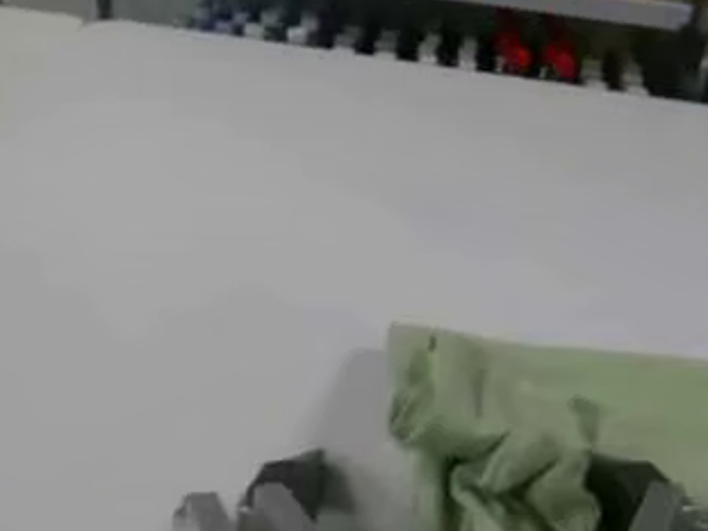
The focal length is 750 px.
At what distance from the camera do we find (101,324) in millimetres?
299

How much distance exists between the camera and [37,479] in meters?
0.236

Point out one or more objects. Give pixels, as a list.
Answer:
- shirt (504, 456)

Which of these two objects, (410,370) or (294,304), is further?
(294,304)

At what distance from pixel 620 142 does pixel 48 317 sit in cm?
35.8

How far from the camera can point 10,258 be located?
1.090ft

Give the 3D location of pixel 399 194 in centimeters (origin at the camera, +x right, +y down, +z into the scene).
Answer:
(2.5, -3.7, 40.2)

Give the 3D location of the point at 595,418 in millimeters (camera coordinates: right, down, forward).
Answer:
(89, 56, 268)

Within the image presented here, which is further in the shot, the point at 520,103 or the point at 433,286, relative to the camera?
the point at 520,103

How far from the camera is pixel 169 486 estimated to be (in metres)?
0.237

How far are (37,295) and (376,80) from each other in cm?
30.1

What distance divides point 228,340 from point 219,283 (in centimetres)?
3.8

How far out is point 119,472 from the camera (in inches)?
9.46

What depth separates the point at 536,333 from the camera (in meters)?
0.310

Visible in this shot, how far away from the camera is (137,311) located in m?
0.308

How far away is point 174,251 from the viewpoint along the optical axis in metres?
0.343

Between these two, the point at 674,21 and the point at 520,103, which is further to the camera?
the point at 674,21

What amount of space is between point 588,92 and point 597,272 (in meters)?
0.248
